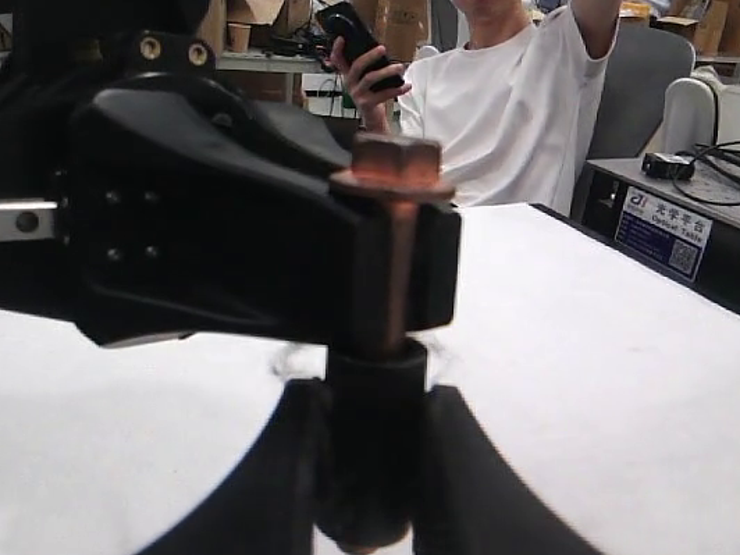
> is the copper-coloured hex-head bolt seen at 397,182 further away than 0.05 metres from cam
Yes.
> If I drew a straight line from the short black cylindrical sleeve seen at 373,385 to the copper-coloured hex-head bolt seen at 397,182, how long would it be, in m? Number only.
0.033
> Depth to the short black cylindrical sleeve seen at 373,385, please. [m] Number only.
0.108
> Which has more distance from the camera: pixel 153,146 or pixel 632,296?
pixel 632,296
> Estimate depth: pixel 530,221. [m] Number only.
0.756
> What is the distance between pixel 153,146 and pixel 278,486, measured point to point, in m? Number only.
0.063
